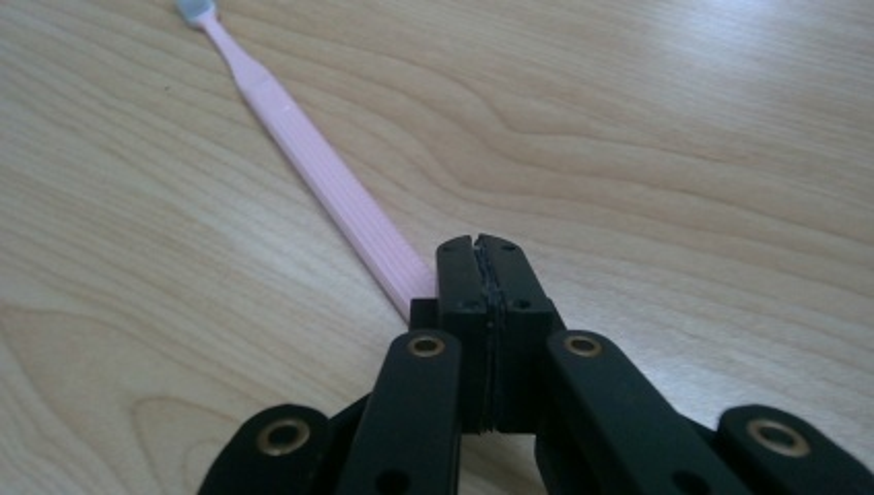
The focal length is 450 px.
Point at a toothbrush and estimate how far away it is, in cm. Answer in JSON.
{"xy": [398, 269], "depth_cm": 11.7}
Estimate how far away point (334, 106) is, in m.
0.154
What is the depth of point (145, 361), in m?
0.118
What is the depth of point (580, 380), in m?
0.062
